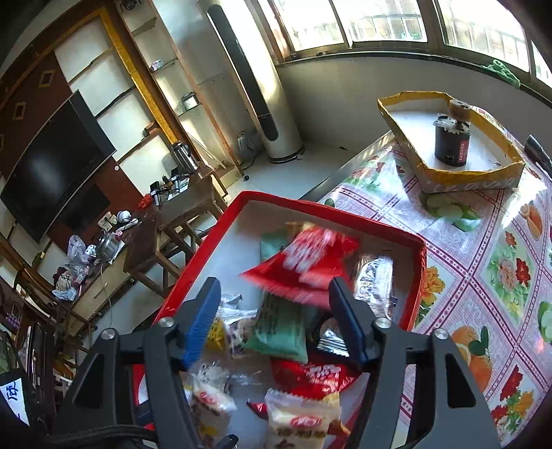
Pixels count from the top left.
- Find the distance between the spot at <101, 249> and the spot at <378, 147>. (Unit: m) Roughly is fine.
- 1.8m
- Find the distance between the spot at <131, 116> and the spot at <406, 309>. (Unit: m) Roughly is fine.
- 2.0m
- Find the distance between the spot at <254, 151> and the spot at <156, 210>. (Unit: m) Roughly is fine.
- 1.2m
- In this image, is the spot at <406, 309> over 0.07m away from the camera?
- Yes
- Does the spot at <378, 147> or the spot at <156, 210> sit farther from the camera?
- The spot at <156, 210>
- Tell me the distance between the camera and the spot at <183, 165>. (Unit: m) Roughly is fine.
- 1.6m
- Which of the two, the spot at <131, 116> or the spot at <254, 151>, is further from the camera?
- The spot at <254, 151>
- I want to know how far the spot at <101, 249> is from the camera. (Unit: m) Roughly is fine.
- 1.2m
